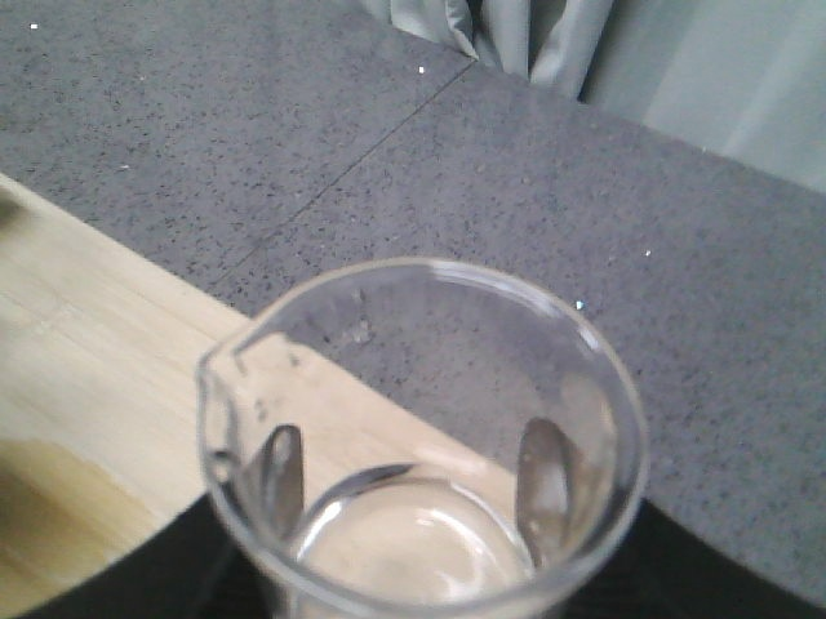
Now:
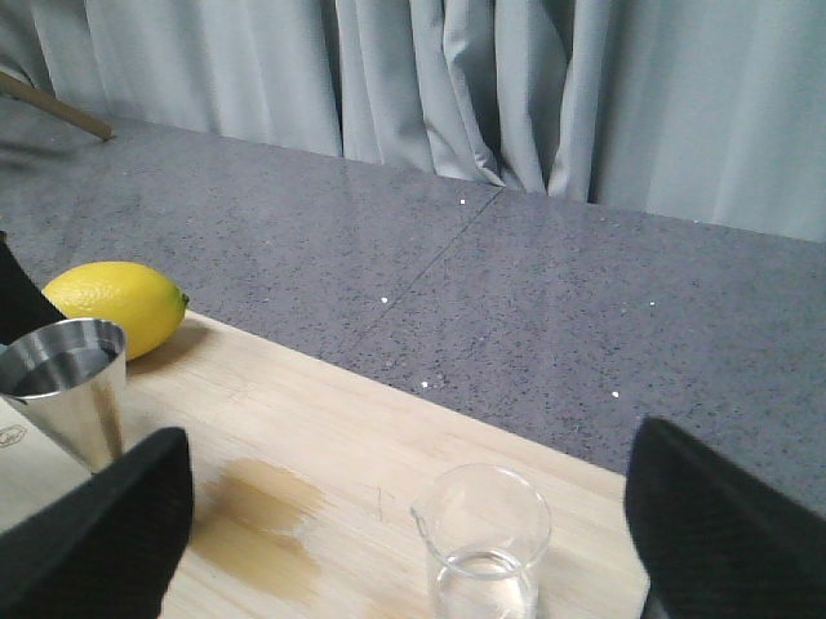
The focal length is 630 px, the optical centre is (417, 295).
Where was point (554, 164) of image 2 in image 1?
[547, 41]
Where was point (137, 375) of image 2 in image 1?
out of view
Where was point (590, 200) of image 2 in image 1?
[581, 98]
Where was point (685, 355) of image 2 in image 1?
[685, 333]
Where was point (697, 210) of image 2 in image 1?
[708, 134]
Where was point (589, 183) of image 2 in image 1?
[584, 76]
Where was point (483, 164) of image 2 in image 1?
[456, 23]
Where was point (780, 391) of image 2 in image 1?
[796, 401]
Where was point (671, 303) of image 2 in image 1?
[671, 256]
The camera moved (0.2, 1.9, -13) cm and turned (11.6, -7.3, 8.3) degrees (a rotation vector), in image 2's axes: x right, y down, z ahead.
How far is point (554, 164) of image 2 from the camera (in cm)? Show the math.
Match in image 1: (547, 41)
Lens distortion: small
With the camera's turn undone = (547, 41) rotated by (-11.6, 7.3, -8.3) degrees = (594, 153)
Disparity in x = 594 − 554 = 40 px
Pixels from centre = 594 − 417 = 177 px
Depth = (focal length × move right − pixels from centre × move ahead) / disparity = (630 × 0.2 − 177 × (-13)) / 40 = (126 − (-2301)) / 40 = 2427 / 40 = 60.7 cm
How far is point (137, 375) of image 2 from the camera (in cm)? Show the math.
Match in image 1: out of view, so can't triangulate
Depth by eye ≈ 40.2 cm
